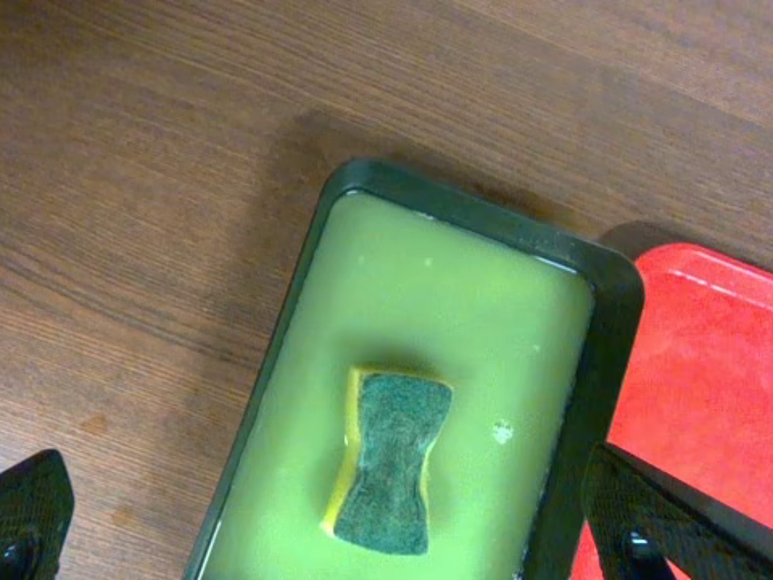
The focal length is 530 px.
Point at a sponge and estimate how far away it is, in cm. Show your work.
Pixel: (396, 401)
Edges: (373, 547), (402, 372)
Size in pixels = sqrt((402 - 373)^2 + (547 - 372)^2) = 177 px
Physical size ≈ 9.2 cm
Depth = focal length * physical size / size in pixels = 530 * 9.2 / 177 = 27.5 cm
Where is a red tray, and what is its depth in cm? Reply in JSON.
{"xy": [728, 418], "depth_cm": 32.7}
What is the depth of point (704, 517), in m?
0.067
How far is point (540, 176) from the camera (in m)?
0.335
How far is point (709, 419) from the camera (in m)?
0.326
